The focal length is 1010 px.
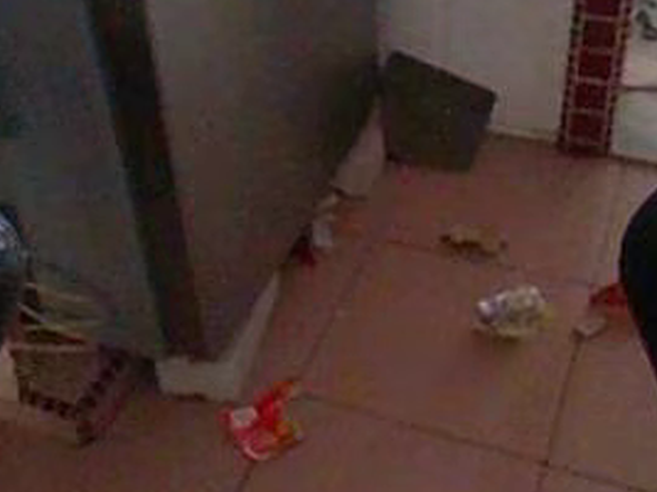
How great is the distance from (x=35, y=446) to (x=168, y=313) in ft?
0.76

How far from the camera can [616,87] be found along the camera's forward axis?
55.58 inches

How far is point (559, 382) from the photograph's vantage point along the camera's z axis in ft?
3.80

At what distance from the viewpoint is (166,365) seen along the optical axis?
112.7 centimetres

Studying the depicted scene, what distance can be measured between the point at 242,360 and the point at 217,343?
0.286ft

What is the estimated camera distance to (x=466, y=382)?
1.16 metres

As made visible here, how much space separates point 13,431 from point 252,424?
0.27 meters

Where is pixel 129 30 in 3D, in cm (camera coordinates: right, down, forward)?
(-16.7, -18.0, 82.0)

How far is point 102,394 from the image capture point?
3.638ft

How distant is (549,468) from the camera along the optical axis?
107.4 centimetres

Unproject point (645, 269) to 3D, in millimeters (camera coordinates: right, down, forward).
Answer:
(32, 2, 104)

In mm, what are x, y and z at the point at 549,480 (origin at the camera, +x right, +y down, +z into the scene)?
(223, 237, 1061)

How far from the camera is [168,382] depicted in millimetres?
1143

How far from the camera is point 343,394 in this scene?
1.15 m

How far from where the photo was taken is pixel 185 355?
107.0 cm

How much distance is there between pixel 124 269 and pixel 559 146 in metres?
0.75

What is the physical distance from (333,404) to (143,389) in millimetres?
219

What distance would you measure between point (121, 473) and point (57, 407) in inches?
3.97
